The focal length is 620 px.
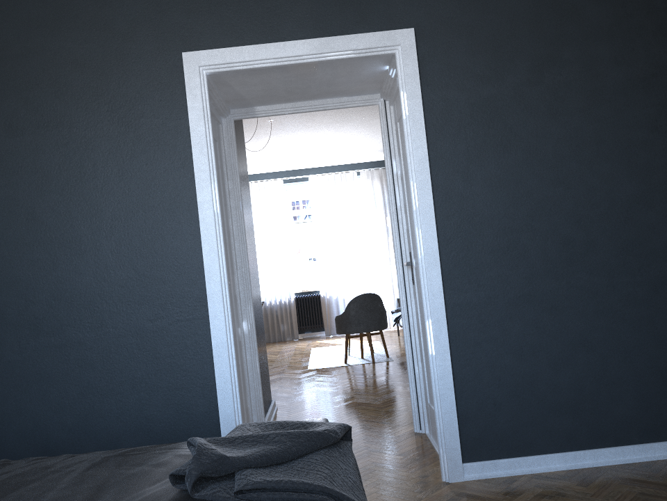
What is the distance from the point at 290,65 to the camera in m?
3.34

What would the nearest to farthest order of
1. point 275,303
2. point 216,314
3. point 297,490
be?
point 297,490, point 216,314, point 275,303

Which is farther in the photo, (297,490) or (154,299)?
(154,299)

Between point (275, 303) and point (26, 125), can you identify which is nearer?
point (26, 125)

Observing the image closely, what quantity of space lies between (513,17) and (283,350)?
6872mm

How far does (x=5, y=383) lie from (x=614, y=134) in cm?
331

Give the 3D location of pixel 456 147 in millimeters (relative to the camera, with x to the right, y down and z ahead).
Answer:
(624, -522, 3134)

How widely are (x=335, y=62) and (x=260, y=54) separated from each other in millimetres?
455

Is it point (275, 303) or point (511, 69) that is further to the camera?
point (275, 303)

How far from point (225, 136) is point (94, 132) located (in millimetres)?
1062

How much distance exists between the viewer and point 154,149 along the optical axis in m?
3.11

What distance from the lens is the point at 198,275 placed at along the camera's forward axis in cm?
310

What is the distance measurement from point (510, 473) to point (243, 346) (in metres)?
1.77

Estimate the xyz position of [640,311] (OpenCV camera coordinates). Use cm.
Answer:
(154, 31, 312)

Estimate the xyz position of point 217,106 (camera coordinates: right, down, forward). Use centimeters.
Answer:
(-70, -87, 375)

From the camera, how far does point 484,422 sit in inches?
122

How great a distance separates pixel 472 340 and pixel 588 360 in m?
0.59

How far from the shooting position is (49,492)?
1.55 metres

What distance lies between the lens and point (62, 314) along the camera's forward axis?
10.1 feet

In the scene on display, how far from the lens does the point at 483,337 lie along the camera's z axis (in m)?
3.10

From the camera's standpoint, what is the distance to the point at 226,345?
3055mm

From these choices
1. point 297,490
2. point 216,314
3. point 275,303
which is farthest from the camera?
point 275,303

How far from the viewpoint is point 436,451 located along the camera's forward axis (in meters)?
3.56
